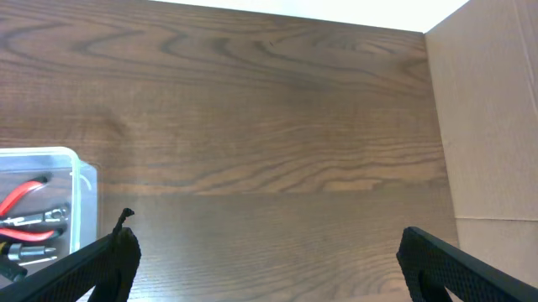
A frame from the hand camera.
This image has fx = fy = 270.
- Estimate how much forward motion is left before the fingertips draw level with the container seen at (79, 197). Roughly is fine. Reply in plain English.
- The fingertips would come level with the container seen at (79, 197) after a forward move of 0.19 m.
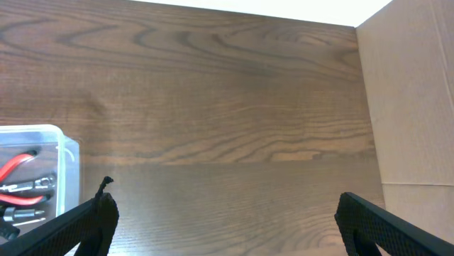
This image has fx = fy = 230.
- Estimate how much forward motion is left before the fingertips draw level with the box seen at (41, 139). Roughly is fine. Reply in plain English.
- The fingertips would come level with the box seen at (41, 139) after a forward move of 0.26 m.
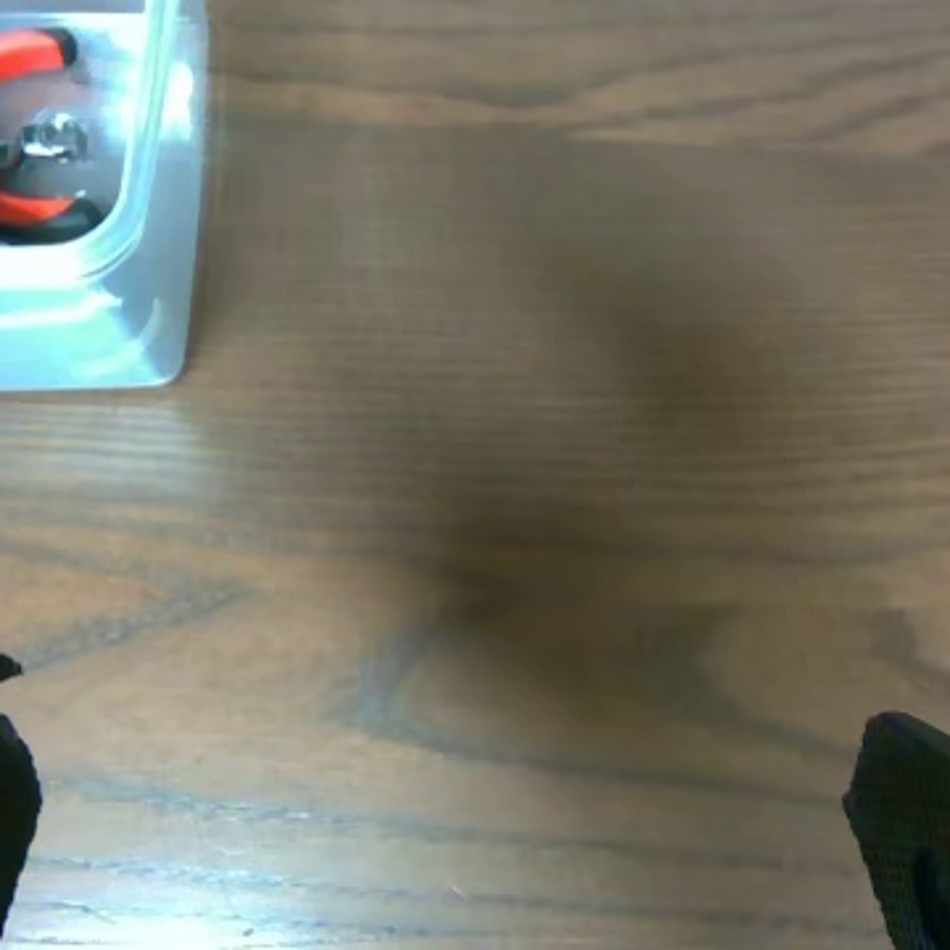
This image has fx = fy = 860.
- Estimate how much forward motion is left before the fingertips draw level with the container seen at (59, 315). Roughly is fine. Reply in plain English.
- The fingertips would come level with the container seen at (59, 315) after a forward move of 0.14 m.
